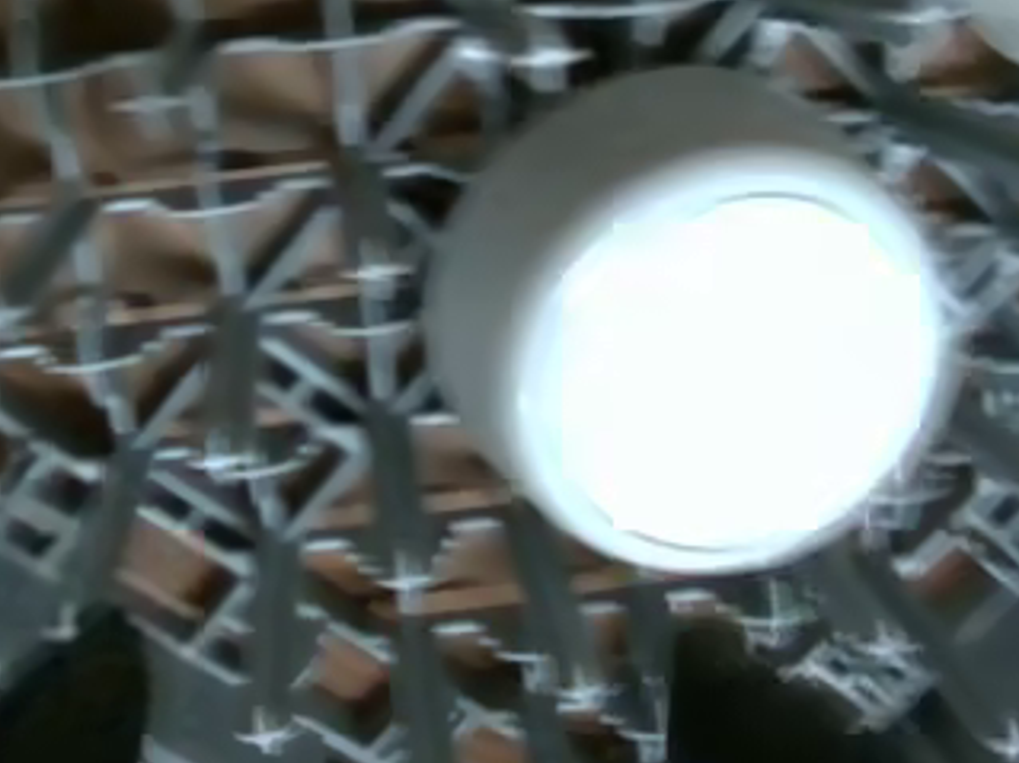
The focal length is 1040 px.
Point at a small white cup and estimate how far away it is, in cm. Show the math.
Position in the image: (688, 317)
Edges: (514, 145), (868, 499)
Size in pixels = √((868 − 514)² + (499 − 145)²) = 501 px
Actual size ≈ 11.0 cm
Depth = focal length × actual size ÷ size in pixels = 1040 × 11.0 ÷ 501 = 22.8 cm
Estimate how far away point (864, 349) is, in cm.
21.4
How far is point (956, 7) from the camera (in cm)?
26.1
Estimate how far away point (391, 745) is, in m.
0.34
